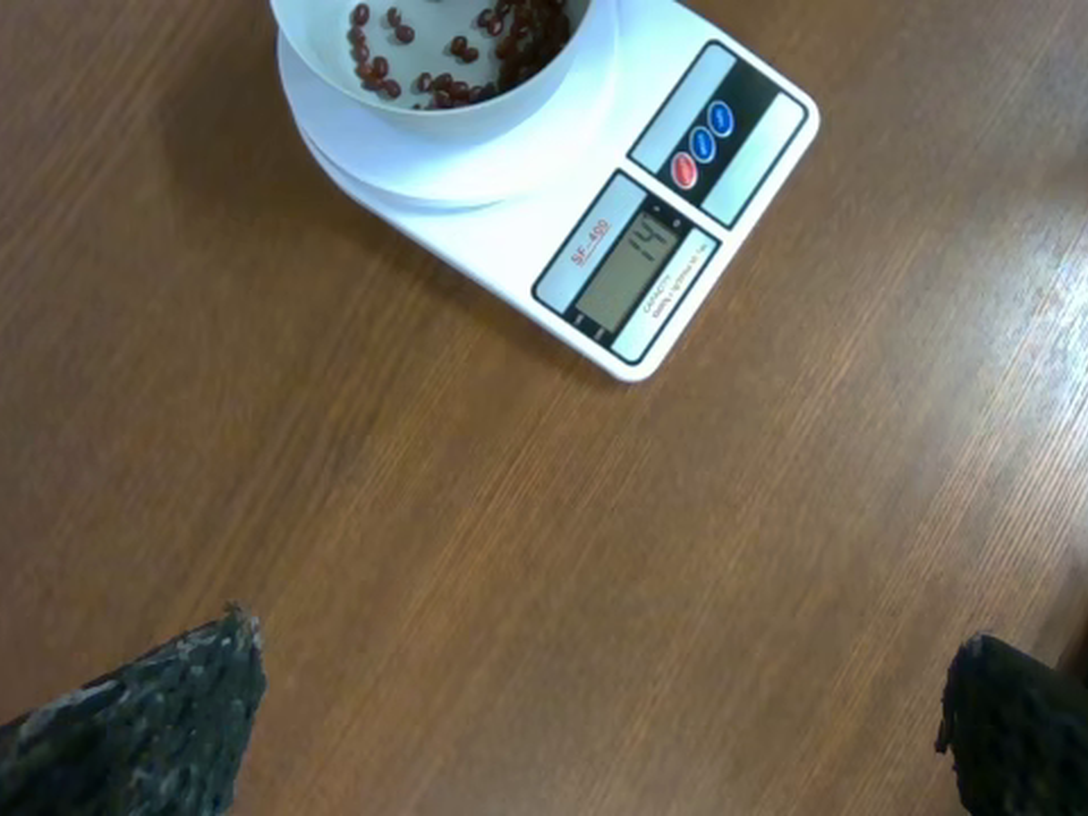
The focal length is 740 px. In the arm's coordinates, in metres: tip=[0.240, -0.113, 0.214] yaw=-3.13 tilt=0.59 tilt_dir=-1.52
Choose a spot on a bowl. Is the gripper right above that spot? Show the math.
Bowl: pixel (411, 57)
Spot straight below the gripper: (627, 558)
Error right in the picture ≈ -0.090 m
Error up in the picture ≈ 0.203 m
Picture right, in the arm's axes = (cos(yaw), sin(yaw)) = (cos(-3.13), sin(-3.13)) = (-1.000, -0.012)
Picture up, in the arm's axes = (-sin(yaw), cos(yaw)) = (0.012, -1.000)
Move = error right × picture right + error up × picture up = -0.090 × (-1.000, -0.012) + 0.203 × (0.012, -1.000) = (0.092, -0.202) m
New position = tip + move = (0.240, -0.113) + (0.092, -0.202) = (0.332, -0.315) m
Distance to move = √(0.092² + (-0.202)²) = 0.222 m
Lined up (within 0.02 m)? 0.222 ≥ 0.02, so no
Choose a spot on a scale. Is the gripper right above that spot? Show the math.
Scale: pixel (592, 211)
Spot straight below the gripper: (627, 558)
Error right in the picture ≈ -0.015 m
Error up in the picture ≈ 0.146 m
Picture right, in the arm's axes = (cos(yaw), sin(yaw)) = (cos(-3.13), sin(-3.13)) = (-1.000, -0.012)
Picture up, in the arm's axes = (-sin(yaw), cos(yaw)) = (0.012, -1.000)
Move = error right × picture right + error up × picture up = -0.015 × (-1.000, -0.012) + 0.146 × (0.012, -1.000) = (0.017, -0.146) m
New position = tip + move = (0.240, -0.113) + (0.017, -0.146) = (0.257, -0.259) m
Distance to move = √(0.017² + (-0.146)²) = 0.147 m
Lined up (within 0.02 m)? 0.147 ≥ 0.02, so no
